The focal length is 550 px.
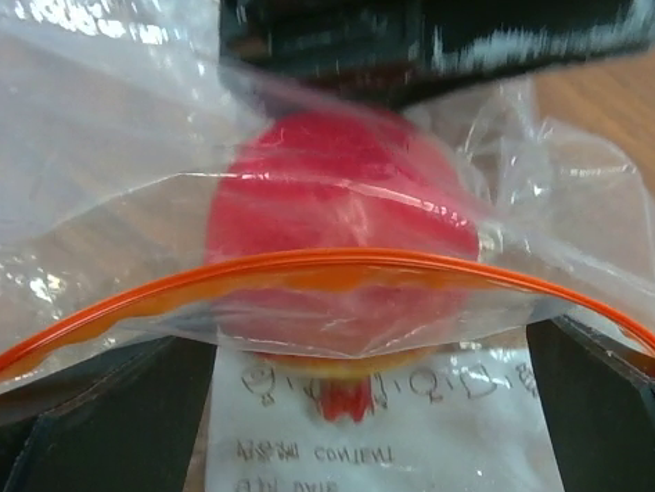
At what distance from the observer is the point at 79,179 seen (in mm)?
210

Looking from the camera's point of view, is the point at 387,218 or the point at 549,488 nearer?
the point at 387,218

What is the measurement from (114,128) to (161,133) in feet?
0.061

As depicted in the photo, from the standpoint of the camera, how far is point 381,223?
0.141 meters

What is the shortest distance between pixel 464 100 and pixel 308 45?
0.099 metres

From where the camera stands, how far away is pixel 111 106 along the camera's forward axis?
0.221 metres

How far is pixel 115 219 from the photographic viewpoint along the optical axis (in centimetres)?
20.4

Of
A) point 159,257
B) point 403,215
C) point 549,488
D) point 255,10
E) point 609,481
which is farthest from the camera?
point 159,257

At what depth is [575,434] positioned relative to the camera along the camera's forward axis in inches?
4.40

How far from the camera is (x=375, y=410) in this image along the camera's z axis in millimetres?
178

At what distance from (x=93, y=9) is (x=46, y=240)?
101mm

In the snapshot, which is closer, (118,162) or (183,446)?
(183,446)

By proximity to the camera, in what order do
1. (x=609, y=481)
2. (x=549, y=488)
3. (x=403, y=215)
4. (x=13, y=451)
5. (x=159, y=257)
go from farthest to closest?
(x=159, y=257), (x=549, y=488), (x=403, y=215), (x=609, y=481), (x=13, y=451)

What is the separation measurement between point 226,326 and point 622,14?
0.111 m

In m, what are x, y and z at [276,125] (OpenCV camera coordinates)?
(-0.014, -0.034, 0.156)

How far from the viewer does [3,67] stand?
8.97 inches

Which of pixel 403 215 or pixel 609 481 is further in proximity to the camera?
pixel 403 215

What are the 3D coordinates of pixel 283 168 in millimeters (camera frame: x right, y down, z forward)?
(-12, -21, 149)

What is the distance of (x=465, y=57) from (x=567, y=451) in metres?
0.091

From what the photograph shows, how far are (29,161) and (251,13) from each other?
0.433 ft

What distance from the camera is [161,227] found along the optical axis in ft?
0.662

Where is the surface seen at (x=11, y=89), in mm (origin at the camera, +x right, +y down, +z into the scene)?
(-123, -61, 224)

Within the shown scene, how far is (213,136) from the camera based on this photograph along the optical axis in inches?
8.38
